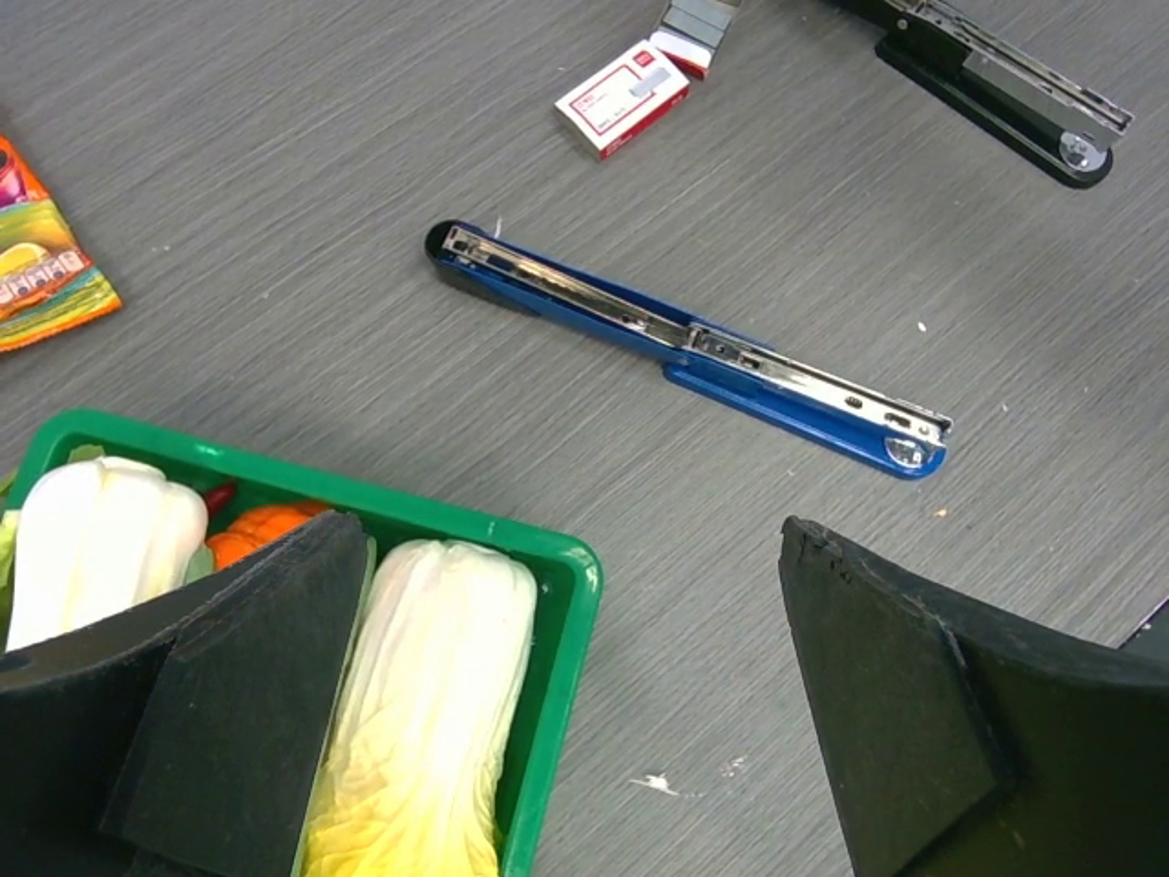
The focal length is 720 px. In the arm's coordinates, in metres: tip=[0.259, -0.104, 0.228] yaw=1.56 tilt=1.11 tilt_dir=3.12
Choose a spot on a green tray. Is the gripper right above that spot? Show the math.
Green tray: pixel (567, 567)
Going straight down, the gripper lands at: (562, 572)
Offset right in the image ≈ 0.002 m
Offset up in the image ≈ 0.002 m
Image right, in the arm's axes = (cos(yaw), sin(yaw)) = (cos(1.56), sin(1.56)) = (0.011, 1.000)
Image up, in the arm's axes = (-sin(yaw), cos(yaw)) = (-1.000, 0.011)
Move = offset right × image right + offset up × image up = 0.002 × (0.011, 1.000) + 0.002 × (-1.000, 0.011) = (-0.002, 0.002) m
Target = tip + move = (0.259, -0.104) + (-0.002, 0.002) = (0.257, -0.102) m
Distance to move = √((-0.002)² + 0.002²) = 0.003 m
Lined up (within 0.02 m)? 0.003 < 0.02, so yes
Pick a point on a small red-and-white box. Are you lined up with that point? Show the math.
Small red-and-white box: pixel (618, 101)
Going straight down, the gripper lands at: (562, 572)
Offset right in the image ≈ 0.029 m
Offset up in the image ≈ 0.260 m
Image right, in the arm's axes = (cos(yaw), sin(yaw)) = (cos(1.56), sin(1.56)) = (0.011, 1.000)
Image up, in the arm's axes = (-sin(yaw), cos(yaw)) = (-1.000, 0.011)
Move = offset right × image right + offset up × image up = 0.029 × (0.011, 1.000) + 0.260 × (-1.000, 0.011) = (-0.260, 0.032) m
Target = tip + move = (0.259, -0.104) + (-0.260, 0.032) = (-0.001, -0.072) m
Distance to move = √((-0.260)² + 0.032²) = 0.262 m
Lined up (within 0.02 m)? 0.262 ≥ 0.02, so no
